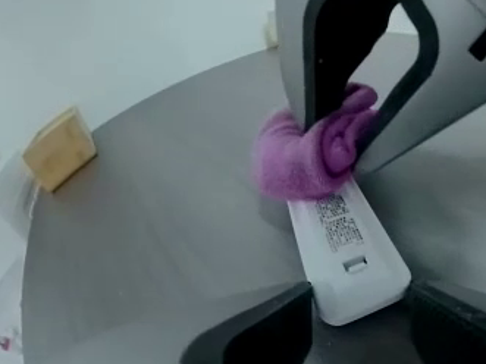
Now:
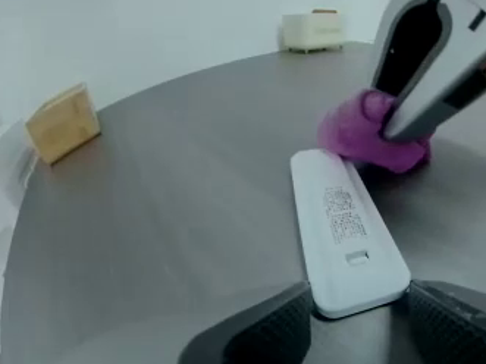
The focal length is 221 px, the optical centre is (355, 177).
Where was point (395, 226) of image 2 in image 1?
[393, 226]
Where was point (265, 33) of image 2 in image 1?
[251, 31]
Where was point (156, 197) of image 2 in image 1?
[157, 215]
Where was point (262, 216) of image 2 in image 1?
[260, 226]
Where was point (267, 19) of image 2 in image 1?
[253, 17]
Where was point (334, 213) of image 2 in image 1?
[328, 220]
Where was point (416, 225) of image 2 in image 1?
[414, 223]
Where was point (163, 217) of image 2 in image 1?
[166, 235]
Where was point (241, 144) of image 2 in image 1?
[235, 152]
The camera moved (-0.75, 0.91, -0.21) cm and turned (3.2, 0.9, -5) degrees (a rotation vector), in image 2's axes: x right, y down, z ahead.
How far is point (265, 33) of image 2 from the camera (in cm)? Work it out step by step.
Same point in image 1: (251, 31)
Lens distortion: too large to triangulate
Estimated depth ≈ 64.9 cm
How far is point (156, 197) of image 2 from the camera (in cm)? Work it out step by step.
Same point in image 1: (157, 215)
Lens distortion: too large to triangulate
Estimated depth ≈ 15.2 cm
